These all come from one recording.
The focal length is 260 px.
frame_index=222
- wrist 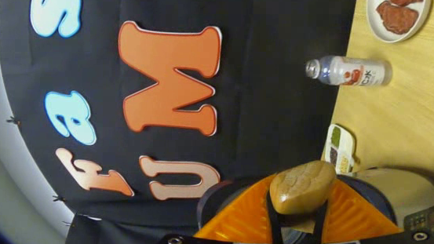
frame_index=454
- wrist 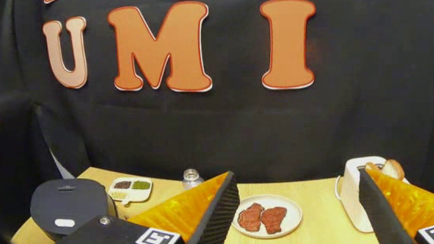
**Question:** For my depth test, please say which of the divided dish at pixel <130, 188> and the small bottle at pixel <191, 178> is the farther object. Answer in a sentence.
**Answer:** It would be the divided dish.

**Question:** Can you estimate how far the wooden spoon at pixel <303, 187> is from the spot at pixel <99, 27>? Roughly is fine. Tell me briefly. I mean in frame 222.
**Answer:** 75 cm or so.

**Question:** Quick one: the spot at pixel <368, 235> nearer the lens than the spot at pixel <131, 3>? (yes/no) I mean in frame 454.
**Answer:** yes

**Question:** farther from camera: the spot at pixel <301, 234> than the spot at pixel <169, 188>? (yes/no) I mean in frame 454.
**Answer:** no

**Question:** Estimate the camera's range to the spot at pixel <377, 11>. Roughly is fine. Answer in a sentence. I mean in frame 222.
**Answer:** It's about 44 cm away.

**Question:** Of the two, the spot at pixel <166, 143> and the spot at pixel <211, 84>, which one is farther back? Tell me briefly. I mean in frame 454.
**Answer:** Looks like the spot at pixel <166, 143>.

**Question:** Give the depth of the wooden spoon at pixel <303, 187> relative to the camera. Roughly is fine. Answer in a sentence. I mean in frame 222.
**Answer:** It's about 11 cm away.

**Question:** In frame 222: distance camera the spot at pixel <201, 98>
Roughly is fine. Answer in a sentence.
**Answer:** Its depth is about 76 cm.

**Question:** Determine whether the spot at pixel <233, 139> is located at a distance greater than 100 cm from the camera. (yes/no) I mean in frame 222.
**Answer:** no

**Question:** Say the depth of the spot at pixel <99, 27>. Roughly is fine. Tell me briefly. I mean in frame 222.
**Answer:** Maybe 65 cm.

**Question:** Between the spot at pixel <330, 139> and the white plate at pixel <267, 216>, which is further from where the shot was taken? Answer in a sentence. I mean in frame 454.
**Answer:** I think the spot at pixel <330, 139>.

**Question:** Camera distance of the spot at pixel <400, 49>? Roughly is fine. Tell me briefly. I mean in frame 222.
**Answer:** 41 cm, roughly.

